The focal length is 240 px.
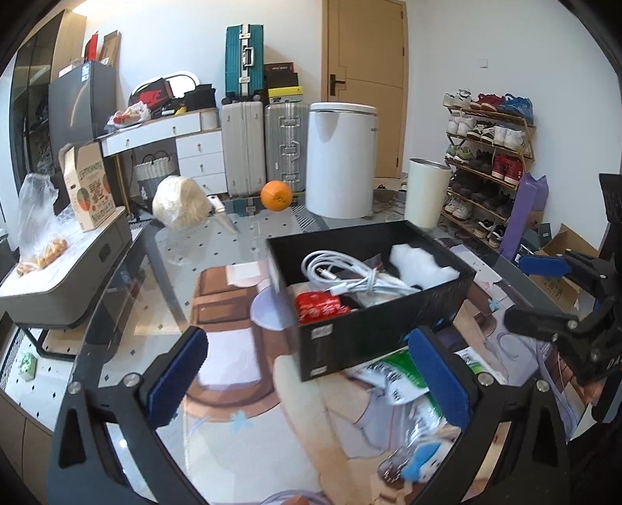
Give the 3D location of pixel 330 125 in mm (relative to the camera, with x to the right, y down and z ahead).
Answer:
(35, -225, 384)

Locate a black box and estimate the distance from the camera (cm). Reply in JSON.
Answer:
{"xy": [373, 330], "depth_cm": 17.1}

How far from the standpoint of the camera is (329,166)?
42.9cm

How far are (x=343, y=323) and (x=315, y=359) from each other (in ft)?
0.13

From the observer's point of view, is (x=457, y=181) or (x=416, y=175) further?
(x=457, y=181)

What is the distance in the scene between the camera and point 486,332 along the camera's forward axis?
0.707 feet

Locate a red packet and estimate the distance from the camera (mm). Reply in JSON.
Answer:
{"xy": [320, 306], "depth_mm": 225}

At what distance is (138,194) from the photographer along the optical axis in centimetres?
164.9

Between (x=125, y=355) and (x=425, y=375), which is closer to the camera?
(x=425, y=375)

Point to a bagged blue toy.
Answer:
[422,461]

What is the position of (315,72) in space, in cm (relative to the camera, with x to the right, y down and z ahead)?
(4.3, -163.2, 173.5)

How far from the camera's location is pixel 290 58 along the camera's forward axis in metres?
1.61

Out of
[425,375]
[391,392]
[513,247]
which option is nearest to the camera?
[425,375]

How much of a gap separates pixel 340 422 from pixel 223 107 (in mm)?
1785

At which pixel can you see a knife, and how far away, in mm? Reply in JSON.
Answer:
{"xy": [222, 213], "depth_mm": 482}

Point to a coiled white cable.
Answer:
(349, 273)

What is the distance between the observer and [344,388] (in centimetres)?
17.6

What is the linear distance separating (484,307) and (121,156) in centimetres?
231.3

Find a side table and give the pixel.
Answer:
(56,271)

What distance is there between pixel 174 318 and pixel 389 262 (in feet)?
0.91

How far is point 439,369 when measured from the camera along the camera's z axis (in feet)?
0.25

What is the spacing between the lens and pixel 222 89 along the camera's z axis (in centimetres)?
142.0

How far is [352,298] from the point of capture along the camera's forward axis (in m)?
0.26
